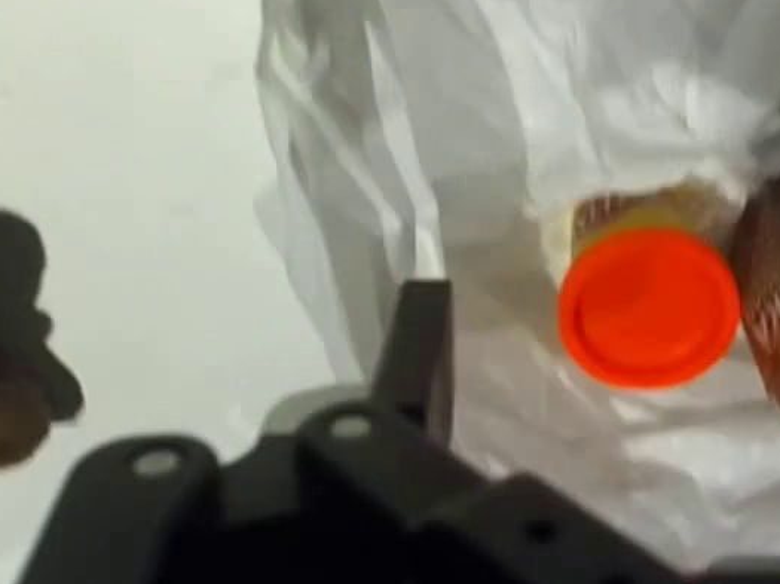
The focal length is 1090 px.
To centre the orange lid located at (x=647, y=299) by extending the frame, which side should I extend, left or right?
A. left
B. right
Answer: B.
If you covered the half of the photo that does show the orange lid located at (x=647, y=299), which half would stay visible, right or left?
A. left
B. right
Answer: A.
